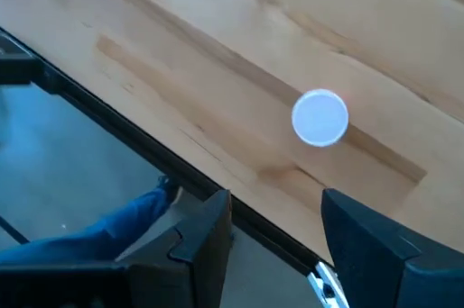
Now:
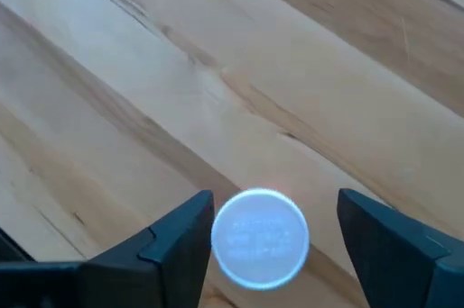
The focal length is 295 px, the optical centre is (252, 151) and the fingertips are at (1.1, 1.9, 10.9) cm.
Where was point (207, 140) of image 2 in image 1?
[279, 63]
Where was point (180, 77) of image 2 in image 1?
[253, 18]
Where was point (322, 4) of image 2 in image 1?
out of view
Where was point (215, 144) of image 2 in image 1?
[285, 65]
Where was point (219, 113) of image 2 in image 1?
[285, 41]
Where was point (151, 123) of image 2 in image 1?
[238, 57]
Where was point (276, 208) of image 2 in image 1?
[327, 103]
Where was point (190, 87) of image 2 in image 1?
[262, 24]
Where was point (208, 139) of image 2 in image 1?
[280, 62]
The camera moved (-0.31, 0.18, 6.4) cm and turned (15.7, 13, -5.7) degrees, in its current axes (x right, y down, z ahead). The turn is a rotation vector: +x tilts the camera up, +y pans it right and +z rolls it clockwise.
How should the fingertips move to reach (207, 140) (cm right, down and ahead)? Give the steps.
Match in image 1: (279, 63)
Lens distortion: small
Corrected for the turn = (279, 63) rotated by (-15.7, -13, 5.7) degrees = (216, 146)
Parallax in x = 216 − 207 = 9 px, too small to triangulate
Estimated depth ≈ 14.8 cm
Right of the camera = (x − centre x) × depth / focal length = (207 − 252) × 14.8 / 295 = -2.3 cm
Down from the camera = (y − centre y) × depth / focal length = (140 − 151) × 14.8 / 295 = -0.6 cm
Offset = (right, down, depth) − fingertips = (-2.3, -0.6, 14.8) − (1.1, 1.9, 10.9) = (-3.4, -2.5, 3.9) cm
Would closing now pinch that exact spot? no
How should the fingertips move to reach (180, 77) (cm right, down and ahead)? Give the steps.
Match in image 1: (253, 18)
Lens distortion: small, but there's too little parallax to triangulate reliably
Estimated depth ≈ 15.1 cm
Right of the camera = (x − centre x) × depth / focal length = (180 − 252) × 15.1 / 295 = -3.7 cm
Down from the camera = (y − centre y) × depth / focal length = (77 − 151) × 15.1 / 295 = -3.8 cm
Offset = (right, down, depth) − fingertips = (-3.7, -3.8, 15.1) − (1.1, 1.9, 10.9) = (-4.8, -5.7, 4.2) cm
Would closing now pinch that exact spot? no
